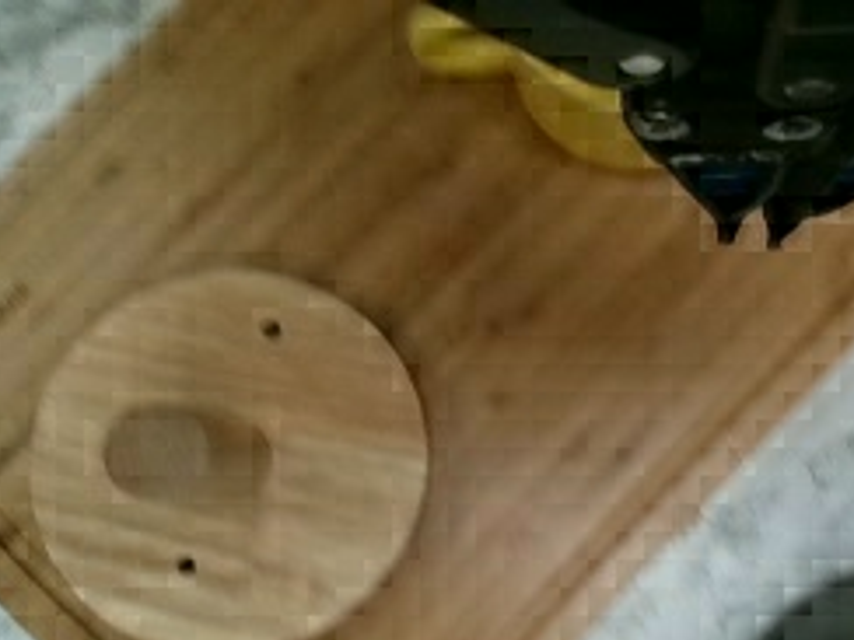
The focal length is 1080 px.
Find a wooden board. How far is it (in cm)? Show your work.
Pixel: (614, 347)
Edges: (137, 55), (664, 542)
Size in pixels = √((664 - 137)² + (542 - 55)²) = 718 px
Real size ≈ 28.3 cm
Depth = focal length · real size / size in pixels = 1080 · 28.3 / 718 = 42.6 cm
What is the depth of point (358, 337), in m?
0.388
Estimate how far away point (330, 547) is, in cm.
38.1
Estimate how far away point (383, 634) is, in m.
0.401
